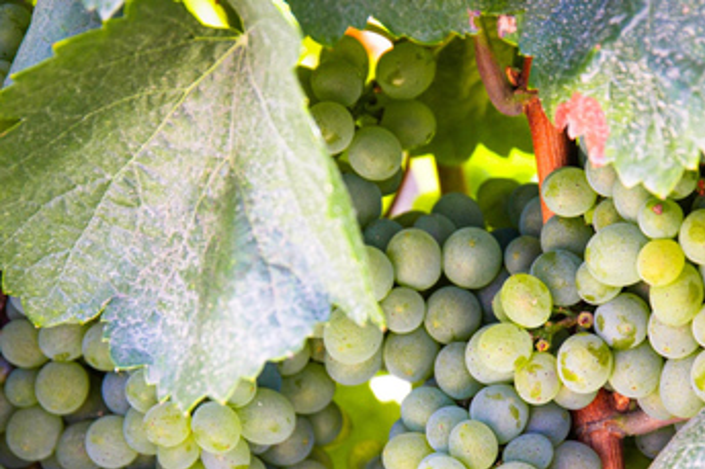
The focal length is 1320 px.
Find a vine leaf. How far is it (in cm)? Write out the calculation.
Position in the image: (468, 111)
Edge pixels: (441, 48), (503, 156)
Size in the image = √((503 - 441)² + (156 - 48)²) = 125 px
Real size ≈ 3.3 cm
Depth = focal length × real size / size in the image = 1320 × 3.3 / 125 = 34.8 cm
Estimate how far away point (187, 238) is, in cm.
27.2
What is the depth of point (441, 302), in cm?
30.5
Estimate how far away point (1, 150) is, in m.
0.27
